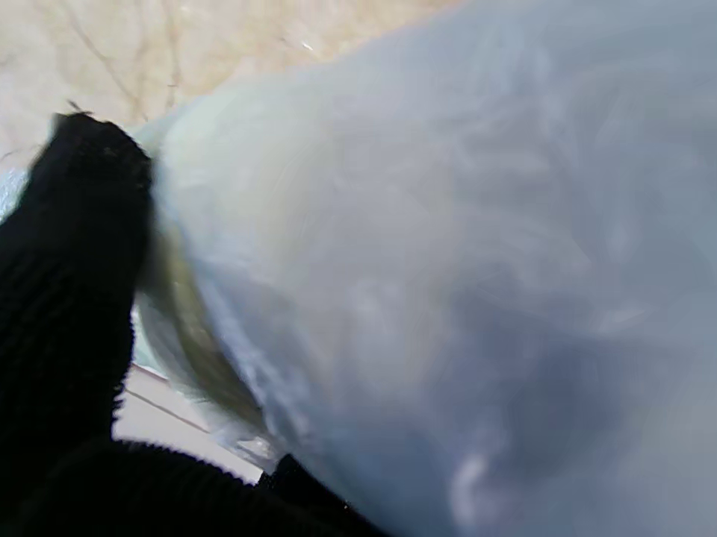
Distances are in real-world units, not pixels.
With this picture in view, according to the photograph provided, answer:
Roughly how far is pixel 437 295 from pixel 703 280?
0.196ft

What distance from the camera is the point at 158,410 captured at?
17.44 inches

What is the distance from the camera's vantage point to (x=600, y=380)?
9.1cm

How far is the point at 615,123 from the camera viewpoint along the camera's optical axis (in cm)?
8.6

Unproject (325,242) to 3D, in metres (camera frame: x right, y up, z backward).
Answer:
(-0.008, 0.006, -0.103)

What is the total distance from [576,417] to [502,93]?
79mm

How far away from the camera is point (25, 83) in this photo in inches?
7.63

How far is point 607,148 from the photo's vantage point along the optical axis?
3.45 inches

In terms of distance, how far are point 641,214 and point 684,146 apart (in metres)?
0.016

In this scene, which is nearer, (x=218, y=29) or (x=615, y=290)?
(x=615, y=290)

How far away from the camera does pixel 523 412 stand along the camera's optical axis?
9.2 centimetres

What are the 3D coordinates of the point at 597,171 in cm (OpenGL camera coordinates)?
(5.5, 2.2, -8.9)

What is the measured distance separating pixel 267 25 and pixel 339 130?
0.041 meters

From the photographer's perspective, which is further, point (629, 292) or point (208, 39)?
point (208, 39)

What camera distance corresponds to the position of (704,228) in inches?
3.25

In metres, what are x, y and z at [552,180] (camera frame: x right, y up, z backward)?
(0.046, 0.021, -0.094)

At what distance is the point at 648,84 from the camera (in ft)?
0.268

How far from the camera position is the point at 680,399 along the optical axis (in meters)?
0.086

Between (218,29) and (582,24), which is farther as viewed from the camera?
(218,29)

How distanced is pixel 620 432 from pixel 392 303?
6.1 cm
